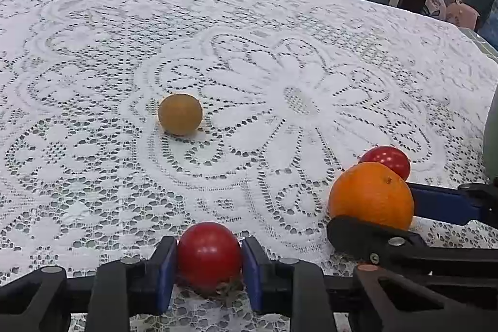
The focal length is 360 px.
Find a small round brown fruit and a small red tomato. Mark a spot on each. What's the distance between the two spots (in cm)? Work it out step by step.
Small round brown fruit: at (180, 113), depth: about 21.7 cm
Small red tomato: at (385, 153), depth: about 20.6 cm
Difference across the image: about 12.8 cm
Depth difference = 21.7 - 20.6 = 1.1 cm
Total distance = sqrt(difference across the image^2 + depth difference^2) = sqrt(12.8^2 + 1.1^2) = 12.8 cm
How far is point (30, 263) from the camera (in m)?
0.155
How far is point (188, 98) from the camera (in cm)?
22.1
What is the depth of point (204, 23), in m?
0.351
